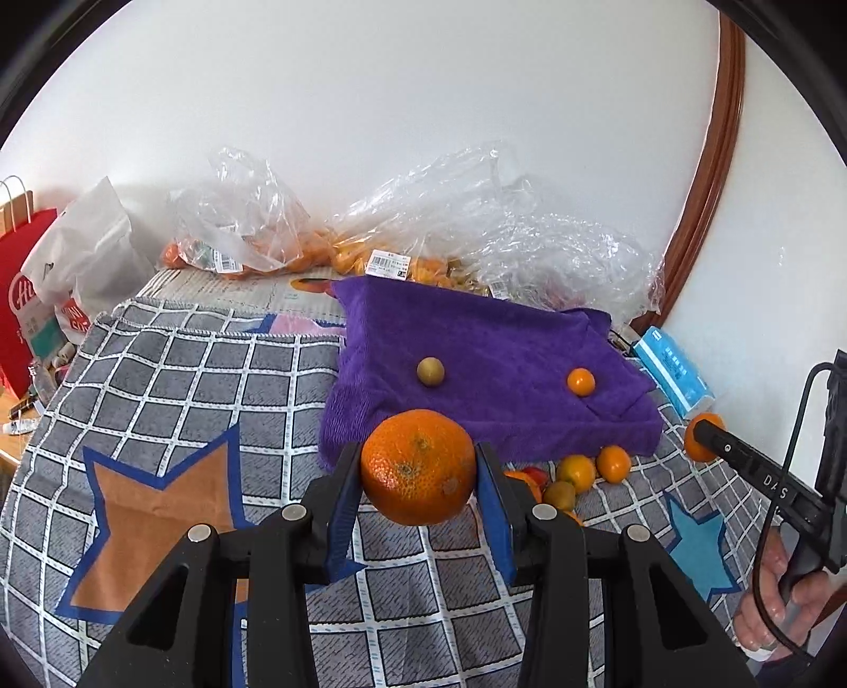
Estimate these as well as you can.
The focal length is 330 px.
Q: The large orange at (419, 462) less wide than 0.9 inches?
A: no
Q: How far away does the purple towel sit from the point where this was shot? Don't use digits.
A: fourteen inches
